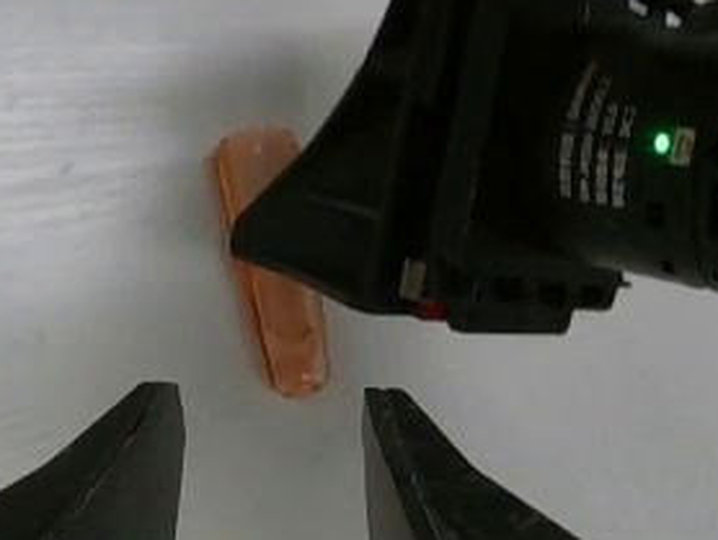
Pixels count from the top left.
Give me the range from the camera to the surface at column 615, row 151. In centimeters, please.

22

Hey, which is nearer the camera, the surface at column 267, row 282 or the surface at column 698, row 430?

surface at column 267, row 282

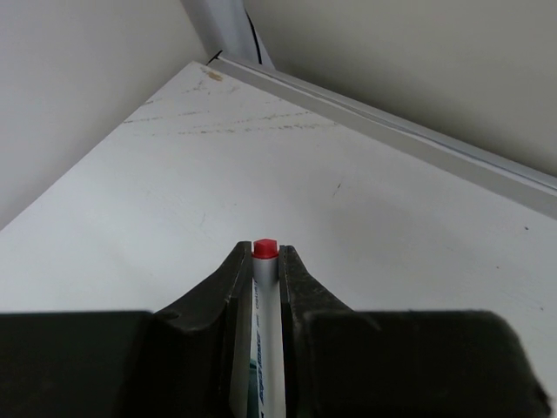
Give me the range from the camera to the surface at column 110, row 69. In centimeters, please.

41

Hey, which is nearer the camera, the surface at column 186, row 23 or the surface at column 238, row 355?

surface at column 238, row 355

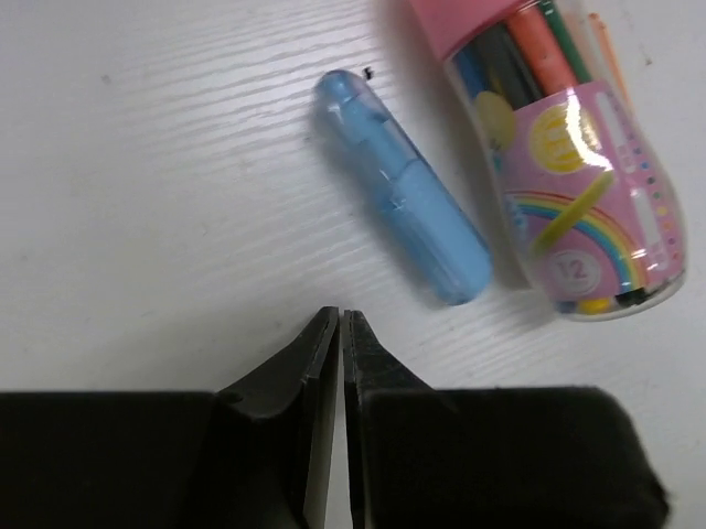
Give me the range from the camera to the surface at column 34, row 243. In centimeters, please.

13

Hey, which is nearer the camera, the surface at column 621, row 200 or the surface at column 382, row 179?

surface at column 621, row 200

